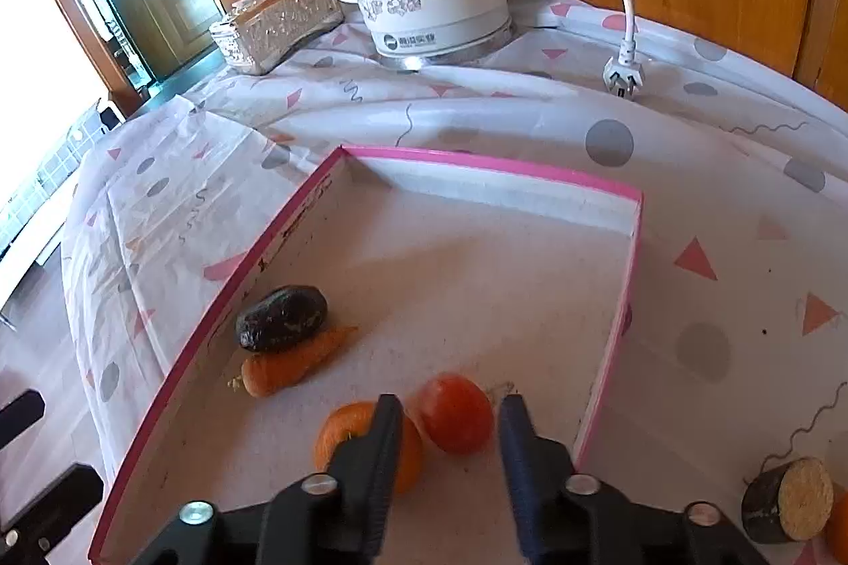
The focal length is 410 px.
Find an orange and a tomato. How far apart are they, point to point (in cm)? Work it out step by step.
Orange: pixel (348, 422), depth ~ 14.1 cm
Tomato: pixel (452, 410), depth ~ 14.6 cm
Gap across the image ~ 3.8 cm
Depth gap = 14.6 - 14.1 = 0.5 cm
Total distance = sqrt(gap across the image**2 + depth gap**2) = sqrt(3.8**2 + 0.5**2) = 3.8 cm
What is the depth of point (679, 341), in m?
0.17
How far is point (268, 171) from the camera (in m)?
0.31
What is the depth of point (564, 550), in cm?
6.3
